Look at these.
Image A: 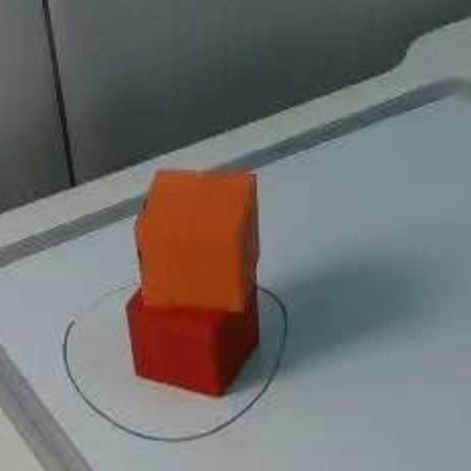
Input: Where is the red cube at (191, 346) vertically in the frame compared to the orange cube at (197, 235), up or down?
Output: Down
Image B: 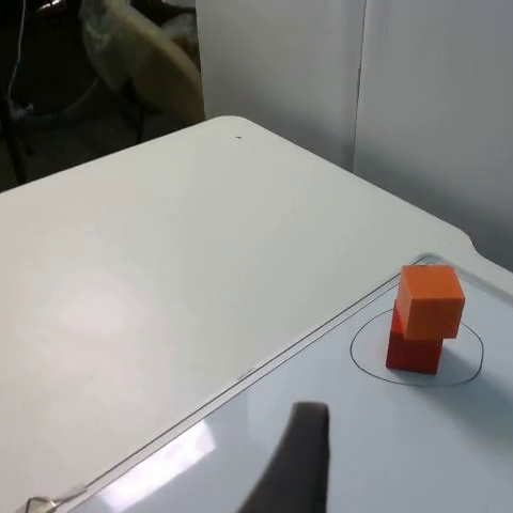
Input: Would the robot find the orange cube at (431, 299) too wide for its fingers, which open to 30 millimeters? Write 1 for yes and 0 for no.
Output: 1
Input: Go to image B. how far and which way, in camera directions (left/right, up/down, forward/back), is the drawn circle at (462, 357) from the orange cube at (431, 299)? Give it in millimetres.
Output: Right: 48 millimeters, down: 61 millimeters, forward: 88 millimeters
